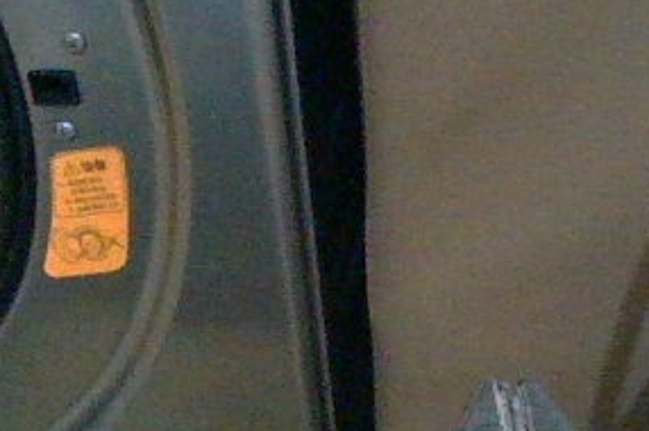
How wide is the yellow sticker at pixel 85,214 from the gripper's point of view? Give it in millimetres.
about 34mm
